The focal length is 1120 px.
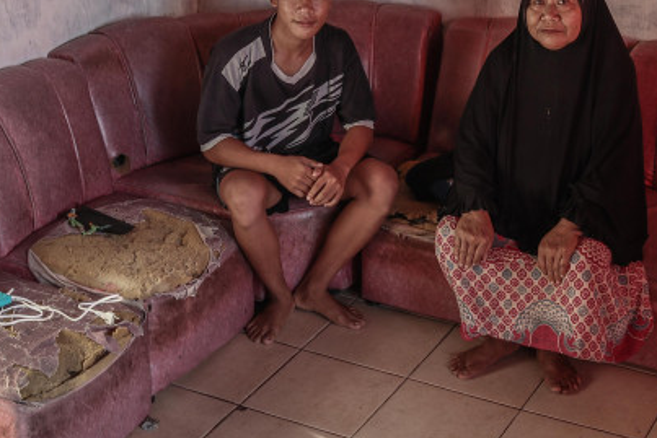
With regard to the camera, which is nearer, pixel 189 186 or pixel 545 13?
pixel 545 13

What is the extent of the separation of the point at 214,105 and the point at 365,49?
2.90 feet

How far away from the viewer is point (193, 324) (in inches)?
135

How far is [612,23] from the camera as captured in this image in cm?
333

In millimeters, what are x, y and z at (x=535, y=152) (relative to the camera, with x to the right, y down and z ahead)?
(636, -206, 3423)

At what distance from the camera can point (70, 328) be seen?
301cm

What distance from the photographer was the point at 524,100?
3417 mm

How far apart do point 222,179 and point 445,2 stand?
1337mm

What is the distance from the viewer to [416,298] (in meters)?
3.86

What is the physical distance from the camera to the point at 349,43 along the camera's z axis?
12.6ft

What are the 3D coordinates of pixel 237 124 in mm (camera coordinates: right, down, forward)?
(-308, -319, 3751)

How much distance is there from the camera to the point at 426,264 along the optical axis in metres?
3.77

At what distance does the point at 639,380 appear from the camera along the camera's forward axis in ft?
11.6

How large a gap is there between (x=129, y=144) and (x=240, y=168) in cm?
54

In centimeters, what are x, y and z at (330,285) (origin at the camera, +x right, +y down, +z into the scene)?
(1, 24, 401)

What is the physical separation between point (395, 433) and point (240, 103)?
120cm

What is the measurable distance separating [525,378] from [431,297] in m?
0.45

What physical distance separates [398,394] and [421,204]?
29.6 inches

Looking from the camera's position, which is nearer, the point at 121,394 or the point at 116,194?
the point at 121,394

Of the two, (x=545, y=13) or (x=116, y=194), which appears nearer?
(x=545, y=13)

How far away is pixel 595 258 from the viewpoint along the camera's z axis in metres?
3.23
